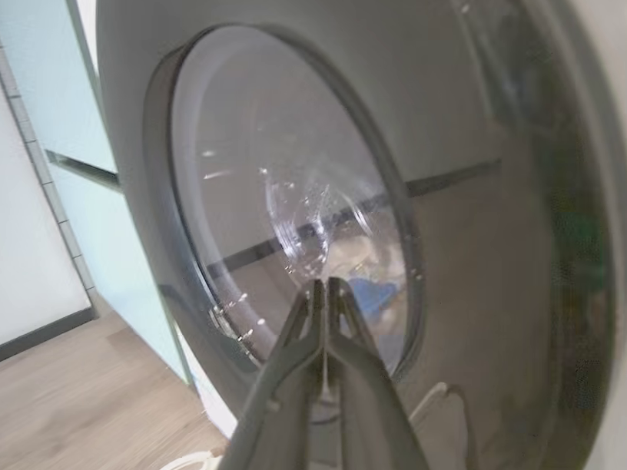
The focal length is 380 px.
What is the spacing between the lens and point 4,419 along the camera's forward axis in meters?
0.73

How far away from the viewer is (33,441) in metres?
0.68

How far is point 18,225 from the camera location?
1.11 metres

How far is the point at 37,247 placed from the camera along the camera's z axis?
1.17 metres

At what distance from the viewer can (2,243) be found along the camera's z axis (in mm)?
1092

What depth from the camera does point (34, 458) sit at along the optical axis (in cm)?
64.6

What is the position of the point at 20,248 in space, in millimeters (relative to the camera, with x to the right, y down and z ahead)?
(-879, 41, 1128)

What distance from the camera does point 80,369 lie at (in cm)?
85.7

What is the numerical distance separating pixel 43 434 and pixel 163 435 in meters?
0.23

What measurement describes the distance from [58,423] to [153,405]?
6.89 inches

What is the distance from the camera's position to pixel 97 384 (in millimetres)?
806

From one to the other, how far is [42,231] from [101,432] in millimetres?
754

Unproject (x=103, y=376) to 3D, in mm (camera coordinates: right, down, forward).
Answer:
(-466, 315, 830)

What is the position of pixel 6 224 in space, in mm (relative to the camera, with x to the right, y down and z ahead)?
(-890, -30, 1090)

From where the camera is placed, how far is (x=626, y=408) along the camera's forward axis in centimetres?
13.1

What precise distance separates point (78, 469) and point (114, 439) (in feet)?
0.23
